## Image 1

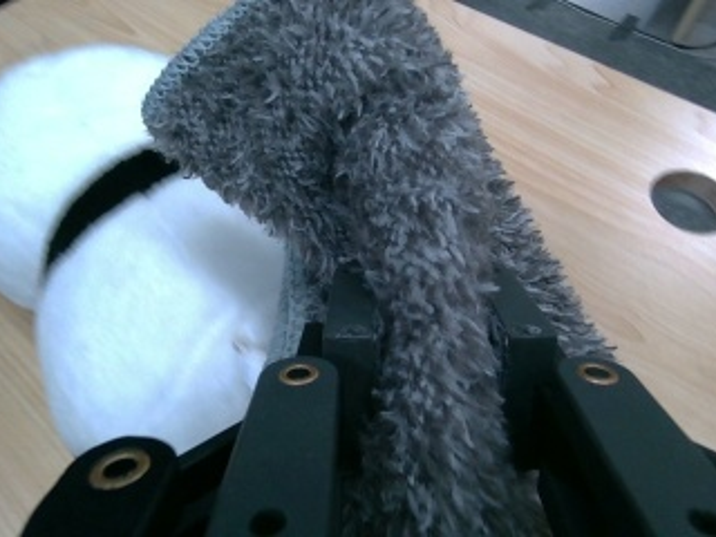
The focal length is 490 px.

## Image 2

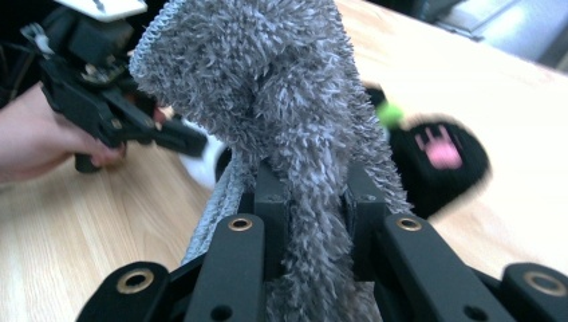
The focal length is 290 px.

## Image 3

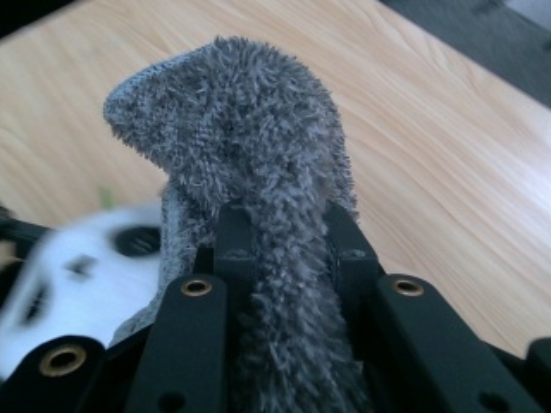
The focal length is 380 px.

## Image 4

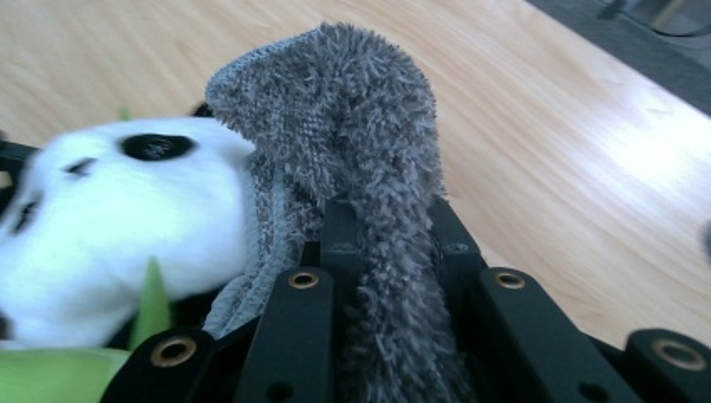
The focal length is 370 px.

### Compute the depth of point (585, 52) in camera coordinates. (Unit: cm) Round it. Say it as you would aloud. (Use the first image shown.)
One hundred thirty-one centimetres

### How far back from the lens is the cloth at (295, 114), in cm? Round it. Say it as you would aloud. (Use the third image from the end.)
Nine centimetres

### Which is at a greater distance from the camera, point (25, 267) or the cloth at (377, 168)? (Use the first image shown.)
Point (25, 267)

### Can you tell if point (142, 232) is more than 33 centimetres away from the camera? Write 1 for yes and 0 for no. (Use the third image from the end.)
0

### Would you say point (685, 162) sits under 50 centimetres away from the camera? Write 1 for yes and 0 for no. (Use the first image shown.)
1

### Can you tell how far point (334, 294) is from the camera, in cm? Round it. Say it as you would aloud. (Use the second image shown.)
Seven centimetres

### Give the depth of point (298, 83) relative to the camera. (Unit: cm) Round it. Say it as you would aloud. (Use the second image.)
Nine centimetres

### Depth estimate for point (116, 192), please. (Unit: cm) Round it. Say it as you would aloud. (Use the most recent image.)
Twelve centimetres

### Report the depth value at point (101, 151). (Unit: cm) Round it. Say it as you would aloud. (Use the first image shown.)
Nineteen centimetres

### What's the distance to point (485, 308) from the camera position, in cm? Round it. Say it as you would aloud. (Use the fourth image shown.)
Seven centimetres

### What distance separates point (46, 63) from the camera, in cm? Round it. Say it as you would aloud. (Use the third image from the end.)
Twenty-one centimetres

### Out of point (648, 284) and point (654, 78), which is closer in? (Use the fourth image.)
Point (648, 284)

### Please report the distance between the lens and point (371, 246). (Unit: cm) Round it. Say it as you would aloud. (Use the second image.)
Eight centimetres

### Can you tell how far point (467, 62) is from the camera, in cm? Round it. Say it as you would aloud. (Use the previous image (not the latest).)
Thirty-four centimetres

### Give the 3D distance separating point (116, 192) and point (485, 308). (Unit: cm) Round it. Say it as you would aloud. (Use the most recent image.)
Twelve centimetres

